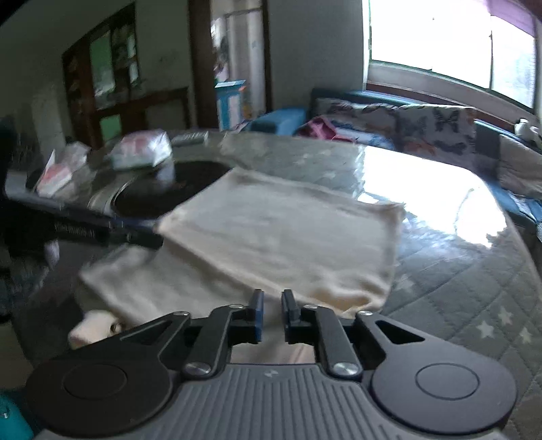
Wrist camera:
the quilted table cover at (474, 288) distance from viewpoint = 21 cm
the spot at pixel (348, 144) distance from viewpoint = 58 cm
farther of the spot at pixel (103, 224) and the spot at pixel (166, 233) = the spot at pixel (166, 233)
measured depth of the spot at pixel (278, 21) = 152 cm
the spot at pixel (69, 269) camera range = 25 cm
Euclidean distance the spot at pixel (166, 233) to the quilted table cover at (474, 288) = 37 cm
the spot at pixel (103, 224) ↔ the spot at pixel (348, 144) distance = 57 cm
